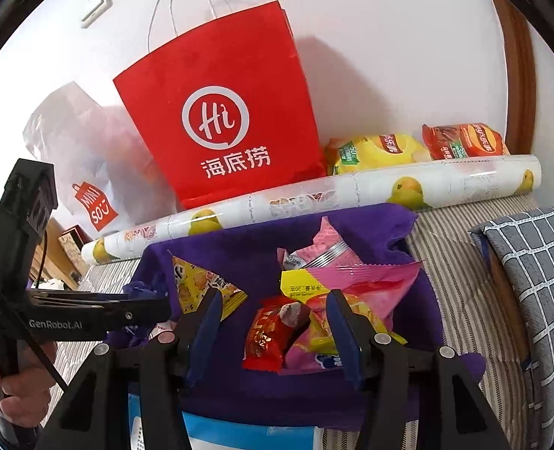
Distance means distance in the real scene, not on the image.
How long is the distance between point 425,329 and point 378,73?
370mm

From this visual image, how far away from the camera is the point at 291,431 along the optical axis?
0.091 m

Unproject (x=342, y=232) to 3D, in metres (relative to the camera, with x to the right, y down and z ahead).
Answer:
(0.070, 0.007, 0.242)

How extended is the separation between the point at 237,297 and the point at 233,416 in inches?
5.08

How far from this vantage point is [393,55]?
265mm

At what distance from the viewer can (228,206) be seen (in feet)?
0.902

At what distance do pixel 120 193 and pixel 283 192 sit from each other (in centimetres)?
25.5

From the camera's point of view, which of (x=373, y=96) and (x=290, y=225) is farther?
(x=373, y=96)

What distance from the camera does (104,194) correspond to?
29.5 cm

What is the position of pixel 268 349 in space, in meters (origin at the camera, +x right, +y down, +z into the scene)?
(-0.006, 0.096, 0.158)

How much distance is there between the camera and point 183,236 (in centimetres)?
29.1

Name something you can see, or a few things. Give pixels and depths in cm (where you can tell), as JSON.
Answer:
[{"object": "red paper bag", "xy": [225, 122], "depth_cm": 24.9}, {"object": "white plastic bag", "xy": [83, 160], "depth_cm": 24.2}, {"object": "lemon-print roll", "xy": [344, 197], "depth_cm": 24.6}, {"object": "blue-and-white pack", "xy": [251, 443]}, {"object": "checked cushion", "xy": [523, 272]}, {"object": "red packet", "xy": [266, 335], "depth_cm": 16.6}]

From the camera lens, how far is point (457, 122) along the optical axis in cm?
31.5

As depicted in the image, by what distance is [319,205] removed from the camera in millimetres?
253

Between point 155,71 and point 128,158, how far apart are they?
153 mm

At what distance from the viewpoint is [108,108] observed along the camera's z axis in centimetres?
33.5

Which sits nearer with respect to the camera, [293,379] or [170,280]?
[293,379]

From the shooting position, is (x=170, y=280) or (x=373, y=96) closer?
(x=170, y=280)
